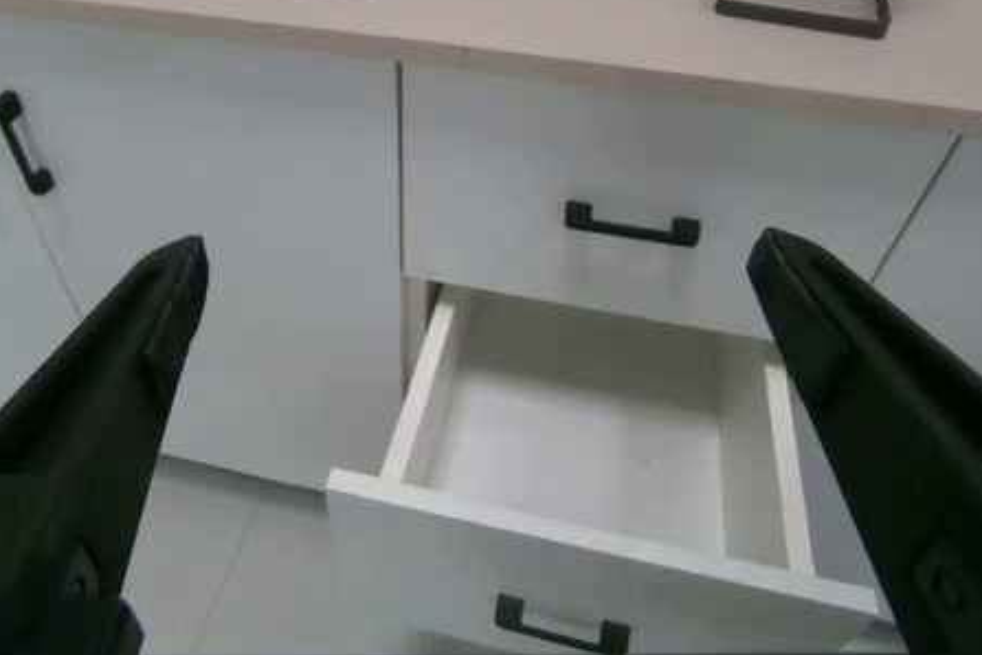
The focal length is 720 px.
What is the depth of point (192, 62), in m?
0.551
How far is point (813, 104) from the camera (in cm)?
45.0
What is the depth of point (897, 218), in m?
0.508
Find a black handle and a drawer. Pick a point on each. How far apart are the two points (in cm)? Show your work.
Black handle: at (510, 609), depth ≈ 55.7 cm
Drawer: at (519, 146), depth ≈ 53.7 cm
Gap in the image plane ≈ 35.6 cm
Depth gap = 55.7 − 53.7 = 2.0 cm
Straight-line distance = √(gap in the image plane² + depth gap²) = √(35.6² + 2.0²) = 35.7 cm
